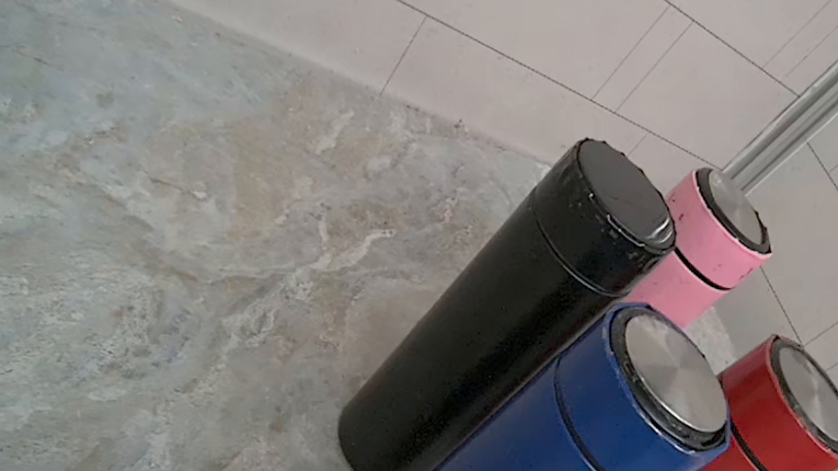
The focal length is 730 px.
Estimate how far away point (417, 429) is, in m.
0.39
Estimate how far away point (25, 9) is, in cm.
46.3
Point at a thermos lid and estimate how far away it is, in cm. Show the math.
Location: (669, 374)
Edge pixels: (637, 309), (705, 445)
Size in pixels = sqrt((705 - 637)**2 + (445 - 309)**2) = 152 px
Physical size ~ 5.3 cm
Distance = focal length * physical size / size in pixels = 730 * 5.3 / 152 = 25.5 cm
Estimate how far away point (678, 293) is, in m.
0.42
